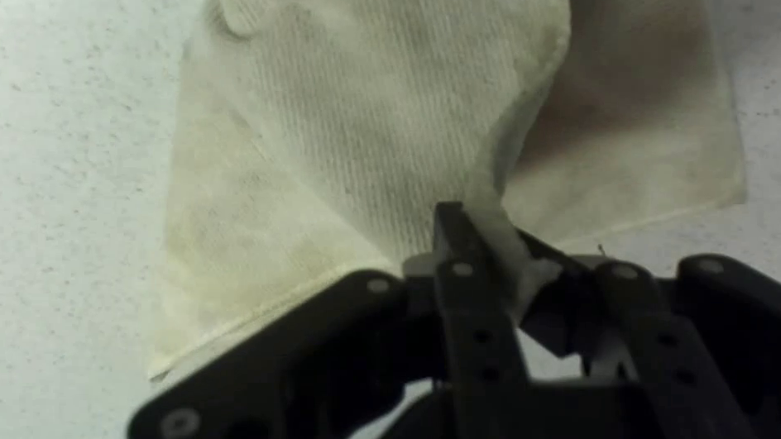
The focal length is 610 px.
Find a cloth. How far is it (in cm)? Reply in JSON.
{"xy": [376, 51], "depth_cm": 19.5}
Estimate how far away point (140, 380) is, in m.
0.326
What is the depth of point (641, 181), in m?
0.245
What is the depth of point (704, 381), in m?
0.084
